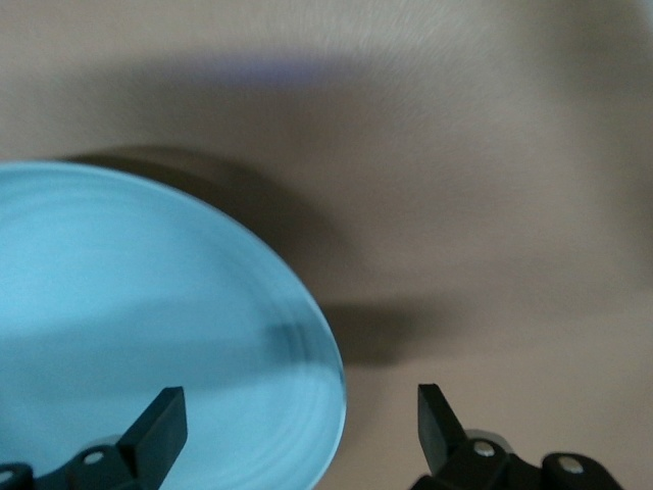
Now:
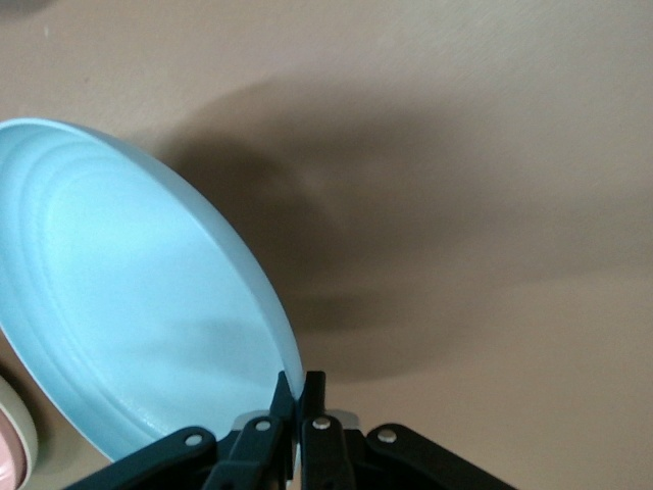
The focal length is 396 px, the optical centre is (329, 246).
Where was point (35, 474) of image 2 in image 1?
out of view
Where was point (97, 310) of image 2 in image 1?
out of view
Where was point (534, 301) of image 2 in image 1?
out of view
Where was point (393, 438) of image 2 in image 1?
on the gripper
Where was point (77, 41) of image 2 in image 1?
out of view
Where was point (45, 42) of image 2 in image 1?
out of view
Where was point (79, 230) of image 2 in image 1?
out of view
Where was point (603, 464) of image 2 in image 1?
out of view
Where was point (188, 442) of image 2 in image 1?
on the gripper
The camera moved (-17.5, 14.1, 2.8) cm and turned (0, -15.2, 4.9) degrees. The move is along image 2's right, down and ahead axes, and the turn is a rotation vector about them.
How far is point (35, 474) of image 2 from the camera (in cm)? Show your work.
Match in image 1: out of view, so can't triangulate
Estimated depth ≈ 41.3 cm
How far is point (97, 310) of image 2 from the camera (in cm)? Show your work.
Match in image 1: out of view, so can't triangulate
Estimated depth ≈ 18.5 cm
